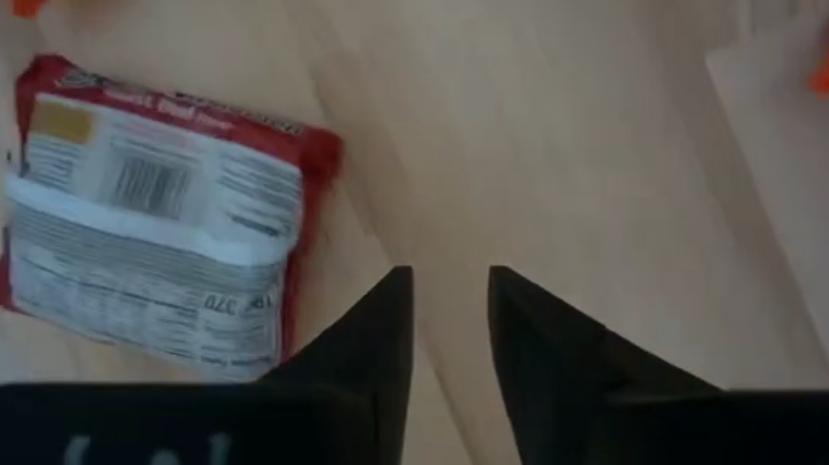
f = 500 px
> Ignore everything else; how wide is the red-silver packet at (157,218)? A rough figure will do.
Roughly 5 in.
